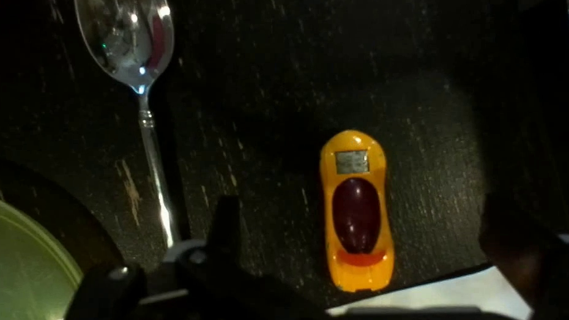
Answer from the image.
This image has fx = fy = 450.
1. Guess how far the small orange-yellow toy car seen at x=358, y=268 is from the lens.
roughly 20.0 cm
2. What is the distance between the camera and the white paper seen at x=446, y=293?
roughly 21.8 cm
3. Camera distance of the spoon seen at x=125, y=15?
roughly 20.4 cm
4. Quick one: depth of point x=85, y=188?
roughly 22.5 cm
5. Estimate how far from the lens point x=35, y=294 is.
roughly 22.7 cm
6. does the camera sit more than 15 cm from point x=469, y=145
yes
